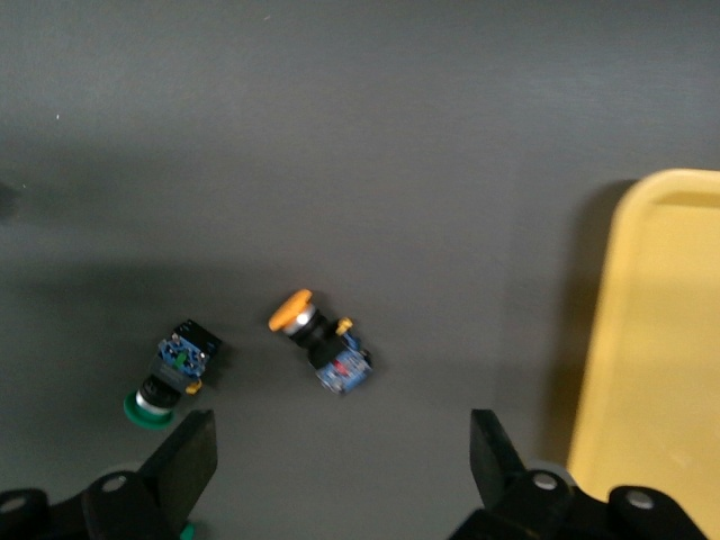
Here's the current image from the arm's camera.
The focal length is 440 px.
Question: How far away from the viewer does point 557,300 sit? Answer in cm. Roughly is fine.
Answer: Around 33 cm.

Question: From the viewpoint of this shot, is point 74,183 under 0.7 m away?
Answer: Yes.

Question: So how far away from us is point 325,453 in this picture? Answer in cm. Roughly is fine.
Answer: Around 36 cm.

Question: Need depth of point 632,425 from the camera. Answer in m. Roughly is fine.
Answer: Around 0.34 m.

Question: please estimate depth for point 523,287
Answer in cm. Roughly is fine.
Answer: Around 32 cm.

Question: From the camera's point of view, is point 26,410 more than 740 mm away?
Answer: No.

